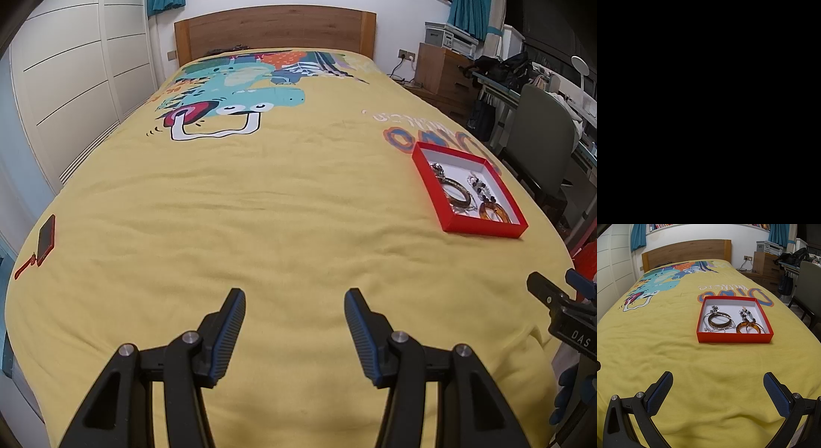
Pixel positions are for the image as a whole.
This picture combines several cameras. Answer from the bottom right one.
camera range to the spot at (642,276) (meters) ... 1.208
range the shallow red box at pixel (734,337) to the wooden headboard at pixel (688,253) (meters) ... 1.822
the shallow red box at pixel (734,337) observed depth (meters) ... 0.262
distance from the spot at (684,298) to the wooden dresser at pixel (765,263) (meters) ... 1.582
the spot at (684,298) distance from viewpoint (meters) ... 0.472
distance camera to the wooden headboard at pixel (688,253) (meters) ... 1.366
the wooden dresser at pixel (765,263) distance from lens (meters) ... 1.218
